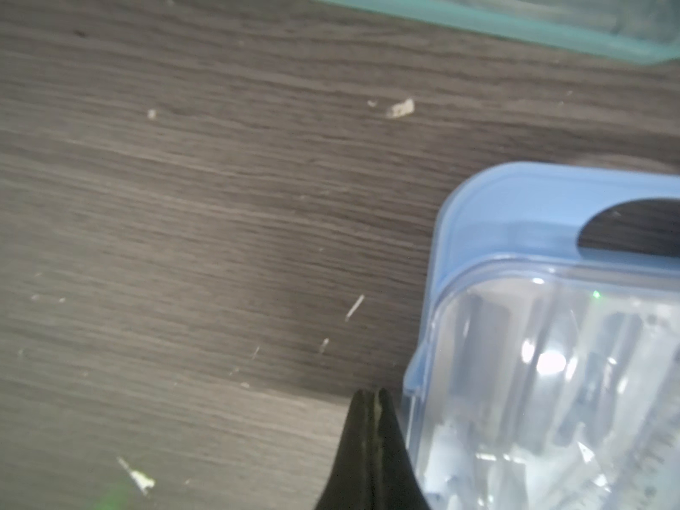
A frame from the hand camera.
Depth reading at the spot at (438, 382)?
0.095 m
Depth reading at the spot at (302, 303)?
0.095 m
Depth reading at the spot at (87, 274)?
0.104 m
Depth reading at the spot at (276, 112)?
0.079 m
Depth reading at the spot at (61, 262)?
0.105 m
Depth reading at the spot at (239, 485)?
0.124 m
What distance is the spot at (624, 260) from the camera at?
0.069 m
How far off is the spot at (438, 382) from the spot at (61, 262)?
0.133 m
